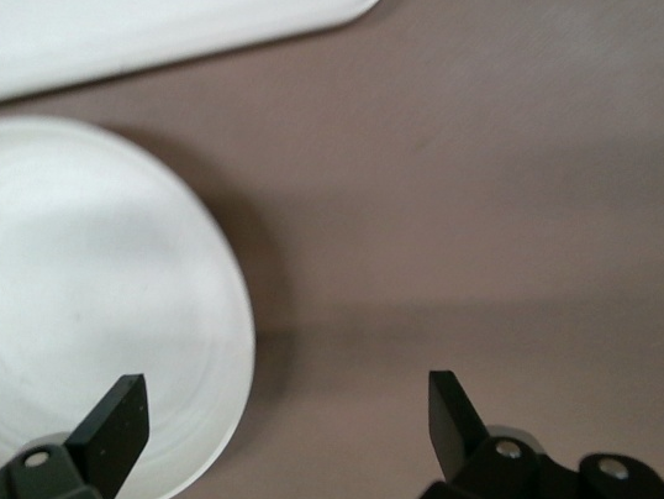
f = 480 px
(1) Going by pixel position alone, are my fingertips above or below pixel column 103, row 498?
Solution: In the picture, the fingertips are above pixel column 103, row 498.
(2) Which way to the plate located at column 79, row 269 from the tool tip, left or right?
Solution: Left, that's it.
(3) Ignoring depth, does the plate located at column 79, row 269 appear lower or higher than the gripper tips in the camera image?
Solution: The plate located at column 79, row 269 is higher in the camera image.
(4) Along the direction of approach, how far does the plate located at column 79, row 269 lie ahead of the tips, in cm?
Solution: That'd be 7.9cm.
